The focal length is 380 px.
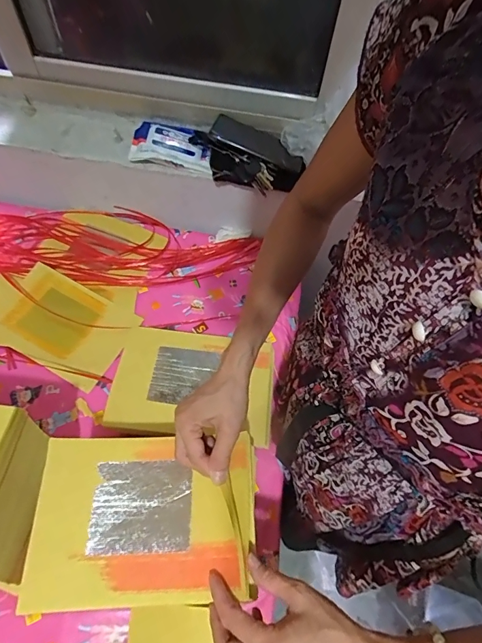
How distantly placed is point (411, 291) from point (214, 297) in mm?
504

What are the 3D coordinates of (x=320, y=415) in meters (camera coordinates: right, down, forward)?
(0.085, 0.101, 0.406)

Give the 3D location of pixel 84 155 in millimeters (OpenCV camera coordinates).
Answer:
(-286, -304, 698)

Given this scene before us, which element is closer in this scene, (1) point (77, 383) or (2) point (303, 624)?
(2) point (303, 624)

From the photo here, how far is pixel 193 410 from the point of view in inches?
15.67

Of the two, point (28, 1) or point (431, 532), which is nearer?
point (431, 532)

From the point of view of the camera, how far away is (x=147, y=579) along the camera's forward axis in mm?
384

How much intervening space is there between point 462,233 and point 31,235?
0.792 m

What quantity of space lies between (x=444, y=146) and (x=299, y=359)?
0.321 m

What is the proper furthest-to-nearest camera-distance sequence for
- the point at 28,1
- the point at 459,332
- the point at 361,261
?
1. the point at 28,1
2. the point at 361,261
3. the point at 459,332

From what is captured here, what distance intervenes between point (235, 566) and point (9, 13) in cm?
71.0

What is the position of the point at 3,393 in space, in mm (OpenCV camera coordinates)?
(-382, 115, 611)

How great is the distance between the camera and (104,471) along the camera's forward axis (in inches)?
17.08

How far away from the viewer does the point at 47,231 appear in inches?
30.44

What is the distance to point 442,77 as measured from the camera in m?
0.215

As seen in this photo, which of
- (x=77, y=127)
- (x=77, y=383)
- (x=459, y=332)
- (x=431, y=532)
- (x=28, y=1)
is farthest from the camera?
(x=77, y=127)

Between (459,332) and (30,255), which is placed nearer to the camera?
(459,332)

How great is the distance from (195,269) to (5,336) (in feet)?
1.136

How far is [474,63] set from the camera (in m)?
0.204

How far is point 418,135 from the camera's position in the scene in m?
0.229

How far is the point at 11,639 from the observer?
0.465 meters

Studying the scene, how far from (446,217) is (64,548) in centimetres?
45.3

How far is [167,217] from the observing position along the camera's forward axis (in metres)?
0.796
